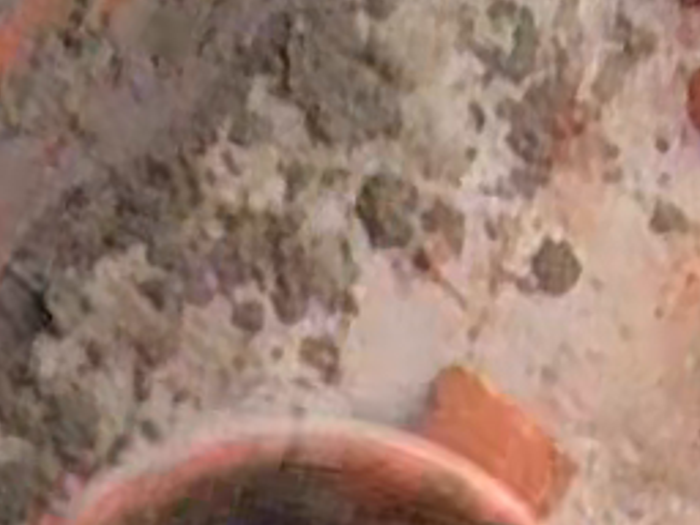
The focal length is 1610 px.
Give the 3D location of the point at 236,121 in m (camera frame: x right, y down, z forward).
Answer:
(-0.050, -0.063, 0.738)

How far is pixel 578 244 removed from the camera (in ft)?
2.391

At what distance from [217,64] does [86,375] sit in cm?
15.1

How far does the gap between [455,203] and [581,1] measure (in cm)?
10.7

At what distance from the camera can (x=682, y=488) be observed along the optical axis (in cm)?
72.2

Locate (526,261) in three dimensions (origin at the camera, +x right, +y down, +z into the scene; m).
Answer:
(0.080, -0.001, 0.730)

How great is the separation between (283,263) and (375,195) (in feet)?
0.171

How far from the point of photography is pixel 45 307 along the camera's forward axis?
2.396 ft

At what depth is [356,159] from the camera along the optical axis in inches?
29.00

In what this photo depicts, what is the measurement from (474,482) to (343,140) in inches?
8.31

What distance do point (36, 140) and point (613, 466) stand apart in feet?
0.961

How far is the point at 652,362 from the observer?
2.374 feet

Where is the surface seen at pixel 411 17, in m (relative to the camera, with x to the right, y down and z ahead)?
(0.028, -0.110, 0.737)

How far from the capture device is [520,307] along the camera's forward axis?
730 mm

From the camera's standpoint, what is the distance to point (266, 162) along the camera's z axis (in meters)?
0.737

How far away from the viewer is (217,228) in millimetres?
737

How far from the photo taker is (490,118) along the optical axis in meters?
0.734
